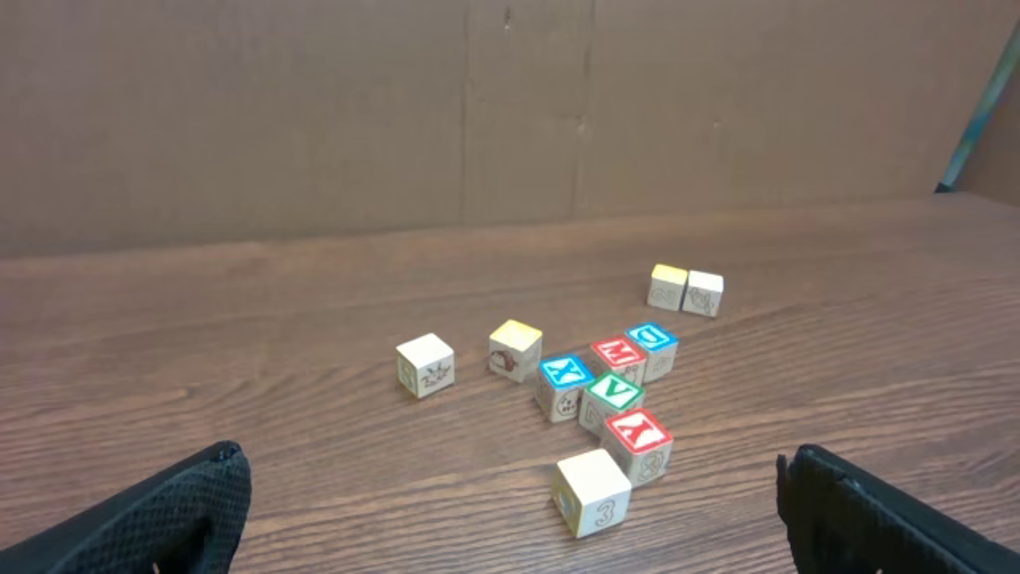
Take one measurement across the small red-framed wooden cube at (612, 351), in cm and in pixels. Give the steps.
Actual size ≈ 3.9 cm
Edges: (594, 343), (645, 367)
Apparent size = sqrt((645 - 594)^2 + (367 - 343)^2) = 56 px
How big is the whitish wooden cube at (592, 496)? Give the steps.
Actual size ≈ 4.0 cm
Edges: (579, 455), (604, 529)
Apparent size = sqrt((604 - 579)^2 + (529 - 455)^2) = 78 px
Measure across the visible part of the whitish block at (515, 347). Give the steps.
Actual size ≈ 3.9 cm
Edges: (506, 374), (523, 325)
Apparent size = sqrt((523 - 506)^2 + (374 - 325)^2) = 52 px
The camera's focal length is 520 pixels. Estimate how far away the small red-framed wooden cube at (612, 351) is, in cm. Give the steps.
Depth = focal length * actual size / apparent size = 520 * 3.9 / 56 = 36.2 cm
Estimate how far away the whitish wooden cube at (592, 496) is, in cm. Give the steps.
Depth = focal length * actual size / apparent size = 520 * 4.0 / 78 = 26.7 cm
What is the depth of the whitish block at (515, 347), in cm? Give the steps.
Depth = focal length * actual size / apparent size = 520 * 3.9 / 52 = 39.0 cm
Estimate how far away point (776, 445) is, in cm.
33.9
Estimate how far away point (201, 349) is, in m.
0.40
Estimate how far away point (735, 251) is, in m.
0.61
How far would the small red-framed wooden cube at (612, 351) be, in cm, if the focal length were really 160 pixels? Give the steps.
Depth = focal length * actual size / apparent size = 160 * 3.9 / 56 = 11.1 cm
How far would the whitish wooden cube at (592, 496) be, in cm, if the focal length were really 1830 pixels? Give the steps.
Depth = focal length * actual size / apparent size = 1830 * 4.0 / 78 = 93.8 cm
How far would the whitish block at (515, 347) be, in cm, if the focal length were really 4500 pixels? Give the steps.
Depth = focal length * actual size / apparent size = 4500 * 3.9 / 52 = 337.5 cm
